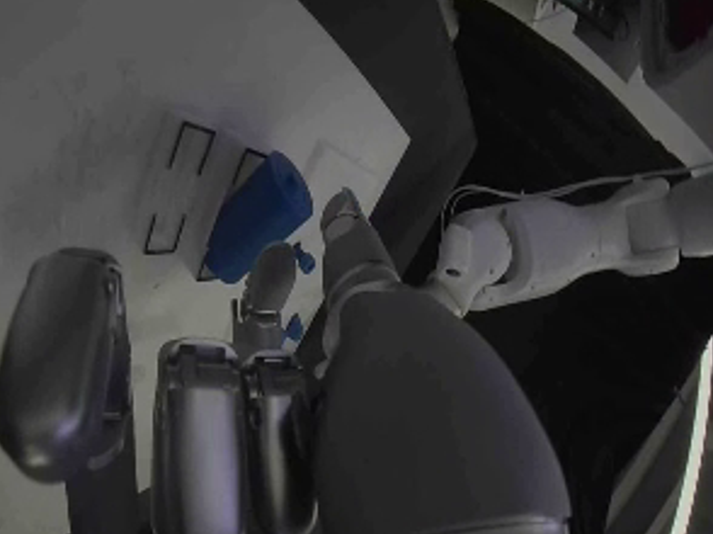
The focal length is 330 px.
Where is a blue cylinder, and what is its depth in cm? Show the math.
Location: (272, 202)
Endpoints: (209, 266), (299, 175)
Apparent size = √((299 - 209)² + (266 - 175)²) = 128 px
Real size ≈ 6.4 cm
Distance from the camera = focal length × real size / apparent size = 330 × 6.4 / 128 = 16.5 cm
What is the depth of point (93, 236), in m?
0.129
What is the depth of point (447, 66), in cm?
30.0
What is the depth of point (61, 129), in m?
0.093
